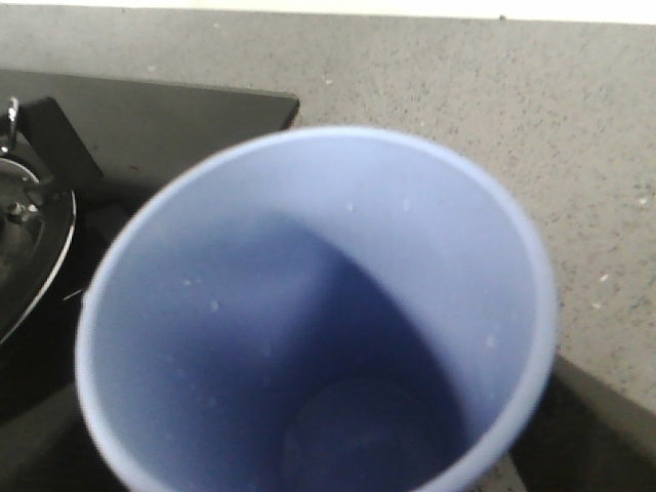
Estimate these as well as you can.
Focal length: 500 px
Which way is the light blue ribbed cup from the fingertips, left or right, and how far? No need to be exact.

About 3 millimeters to the left.

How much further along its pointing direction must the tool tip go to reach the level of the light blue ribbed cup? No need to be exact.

30 millimeters from the fingertips.

